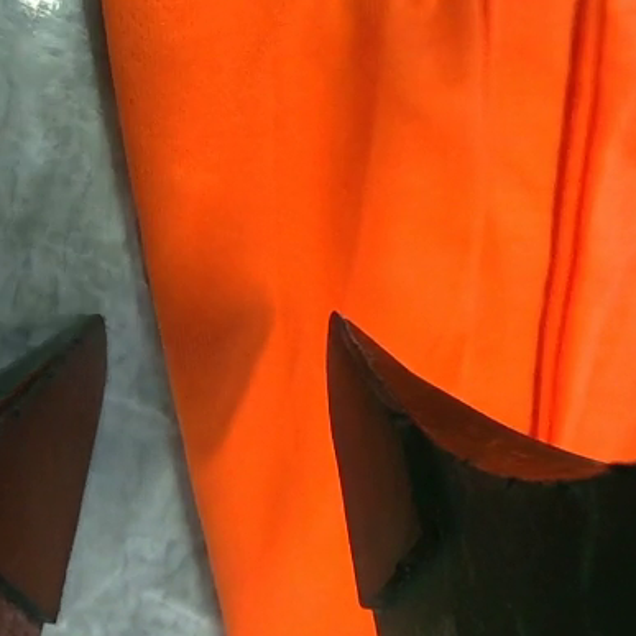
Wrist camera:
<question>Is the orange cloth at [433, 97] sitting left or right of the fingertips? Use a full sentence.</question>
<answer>Aligning the TCP with the orange cloth at [433, 97] requires a shift to the right.</answer>
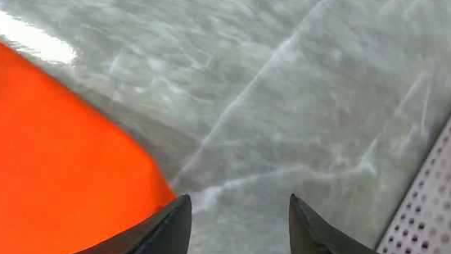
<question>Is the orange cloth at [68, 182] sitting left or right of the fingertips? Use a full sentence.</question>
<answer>Aligning the TCP with the orange cloth at [68, 182] requires a shift to the left.</answer>
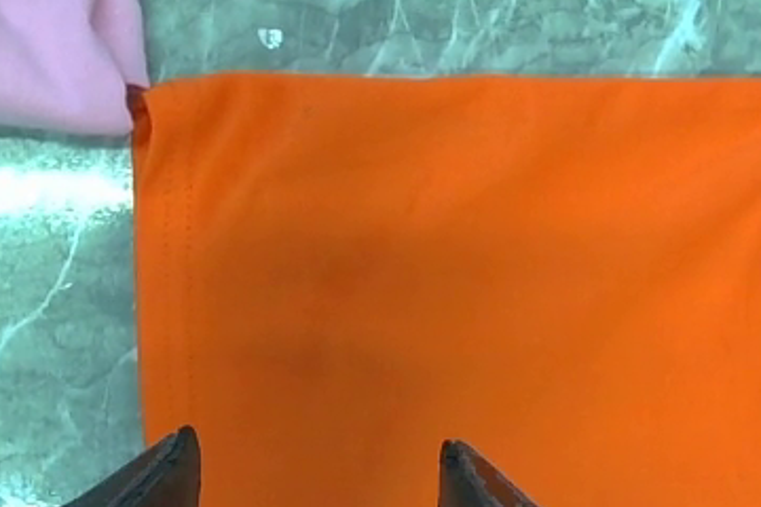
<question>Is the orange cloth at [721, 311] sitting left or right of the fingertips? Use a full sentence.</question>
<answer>Aligning the TCP with the orange cloth at [721, 311] requires a shift to the right.</answer>
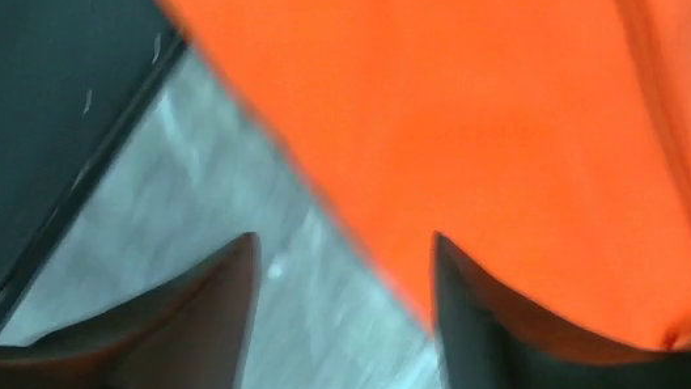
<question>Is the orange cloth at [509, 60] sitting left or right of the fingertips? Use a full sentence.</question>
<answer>Aligning the TCP with the orange cloth at [509, 60] requires a shift to the right.</answer>
